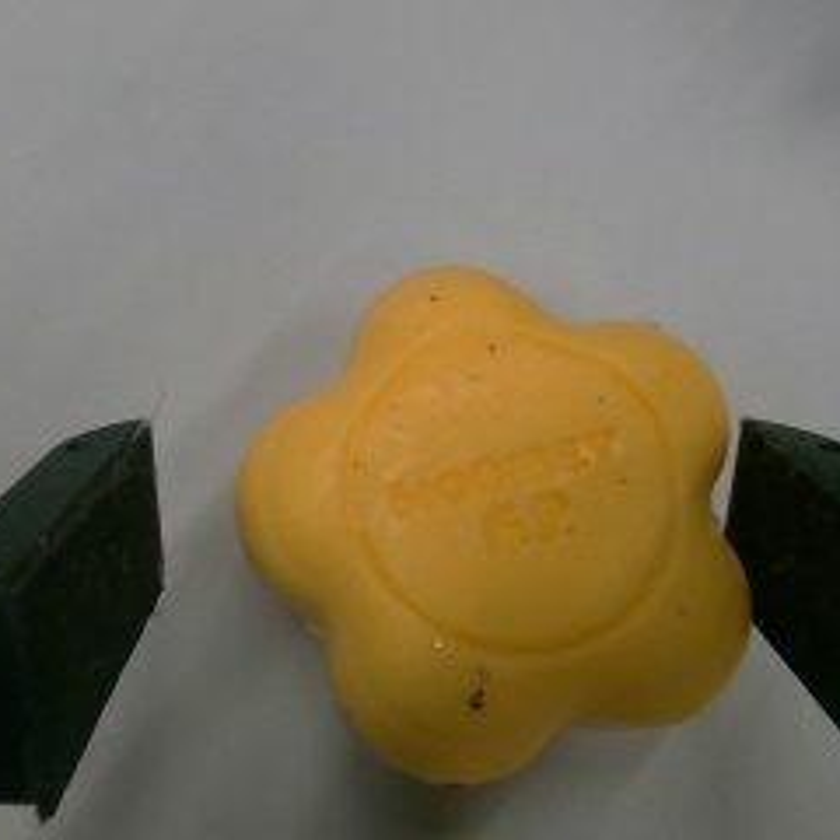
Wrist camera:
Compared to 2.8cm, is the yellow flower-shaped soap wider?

yes

